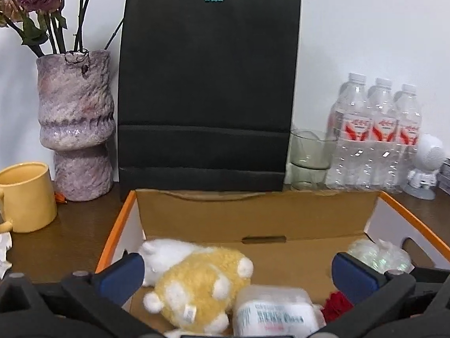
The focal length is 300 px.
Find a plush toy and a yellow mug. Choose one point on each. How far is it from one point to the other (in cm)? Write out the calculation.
Plush toy: pixel (195, 295), depth ≈ 19.7 cm
Yellow mug: pixel (23, 189), depth ≈ 32.3 cm
Difference across the image ≈ 26.9 cm
Depth difference = 32.3 − 19.7 = 12.6 cm
Distance = √(difference across the image² + depth difference²) = √(26.9² + 12.6²) = 29.7 cm
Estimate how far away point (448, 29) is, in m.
0.476
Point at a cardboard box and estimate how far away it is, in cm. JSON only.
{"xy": [291, 234], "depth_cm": 38.5}
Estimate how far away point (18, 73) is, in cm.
44.1
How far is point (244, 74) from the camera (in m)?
0.392
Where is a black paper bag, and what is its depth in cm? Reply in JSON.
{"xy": [208, 73], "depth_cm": 39.0}
